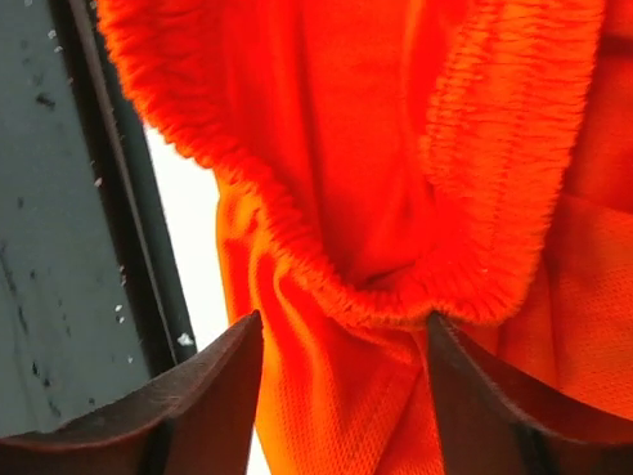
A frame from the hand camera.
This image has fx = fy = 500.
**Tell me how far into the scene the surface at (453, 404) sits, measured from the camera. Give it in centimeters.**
10.7 cm

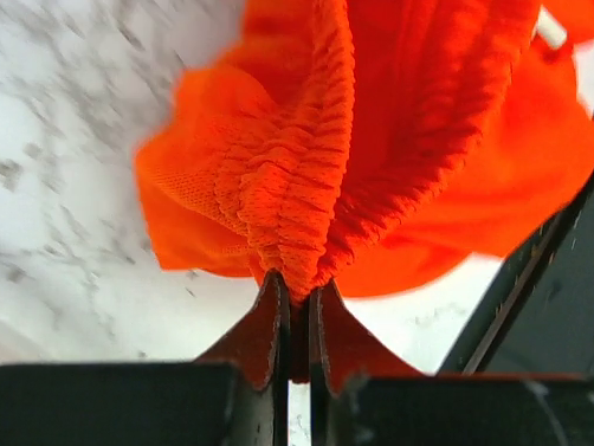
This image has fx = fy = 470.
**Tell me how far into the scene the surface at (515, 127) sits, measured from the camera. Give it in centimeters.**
27.6 cm

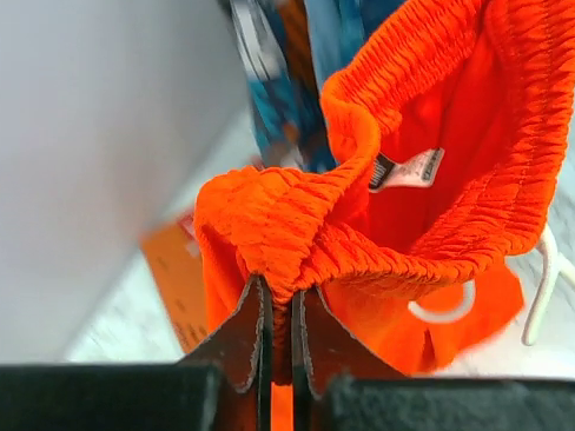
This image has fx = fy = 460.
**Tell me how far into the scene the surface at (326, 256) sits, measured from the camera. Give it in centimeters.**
13.1 cm

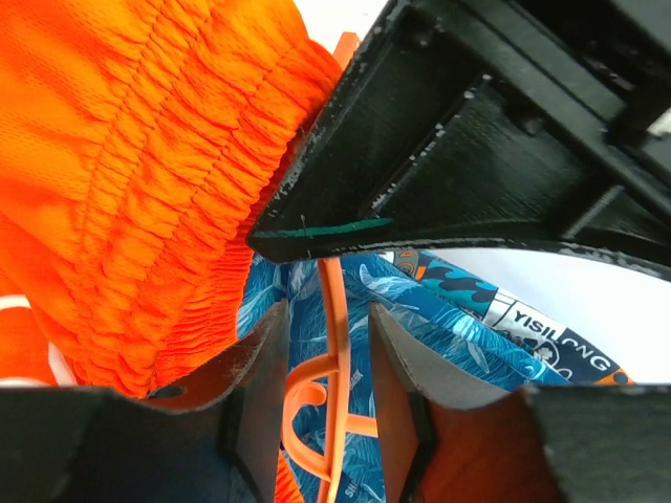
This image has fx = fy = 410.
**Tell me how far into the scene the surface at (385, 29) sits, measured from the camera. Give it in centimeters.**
8.2 cm

